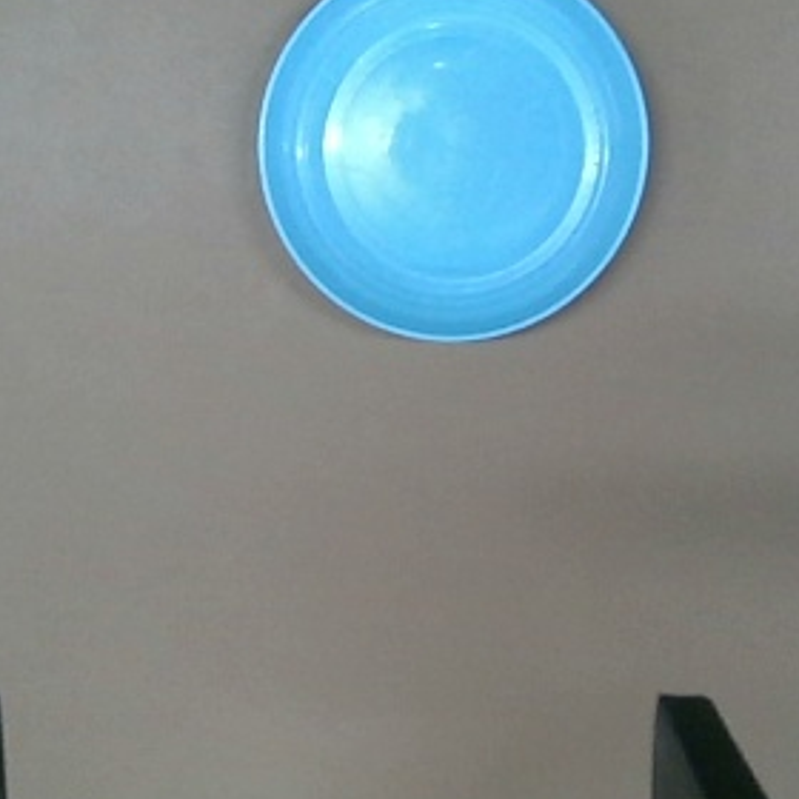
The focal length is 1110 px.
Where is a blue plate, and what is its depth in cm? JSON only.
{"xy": [455, 121], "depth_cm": 58.4}
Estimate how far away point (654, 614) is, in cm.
61.6
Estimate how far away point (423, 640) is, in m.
0.63
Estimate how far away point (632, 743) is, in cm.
62.6
